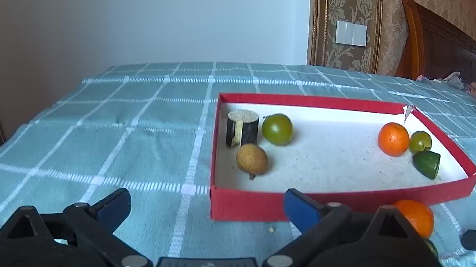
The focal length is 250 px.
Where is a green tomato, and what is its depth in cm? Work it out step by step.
Location: (277, 129)
Opposite edges: (261, 130), (293, 130)
Size in the image = 293 - 261 = 32 px
Real size ≈ 3.4 cm
Depth = focal length · real size / size in the image = 250 · 3.4 / 32 = 26.6 cm
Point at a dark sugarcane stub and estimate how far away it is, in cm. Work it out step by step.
Location: (242, 128)
Opposite edges: (226, 127), (258, 129)
Size in the image = √((258 - 226)² + (129 - 127)²) = 32 px
Real size ≈ 3.3 cm
Depth = focal length · real size / size in the image = 250 · 3.3 / 32 = 25.8 cm
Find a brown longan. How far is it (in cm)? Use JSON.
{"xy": [251, 159], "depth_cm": 21.3}
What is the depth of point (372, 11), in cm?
76.6
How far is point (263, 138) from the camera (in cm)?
27.4
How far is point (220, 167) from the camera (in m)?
0.23
